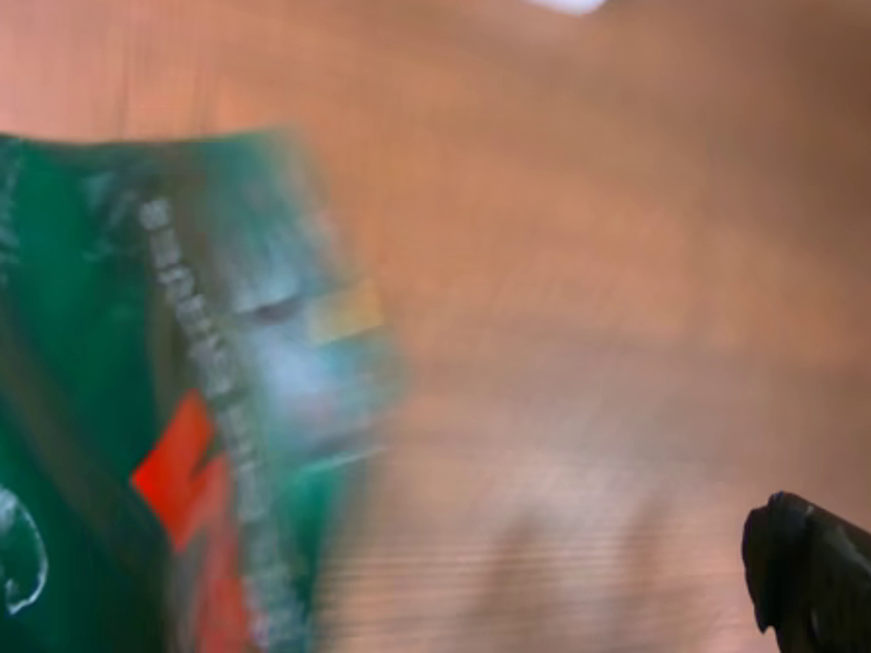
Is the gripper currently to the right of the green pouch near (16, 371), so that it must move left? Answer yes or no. yes
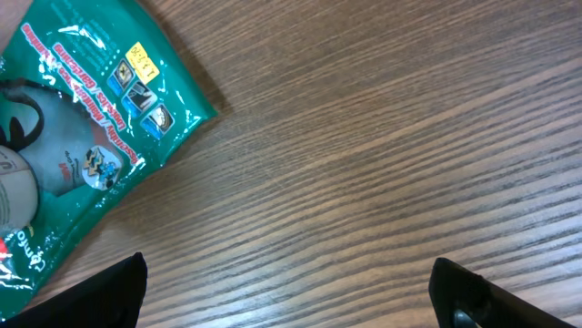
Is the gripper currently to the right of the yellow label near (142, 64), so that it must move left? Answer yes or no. yes
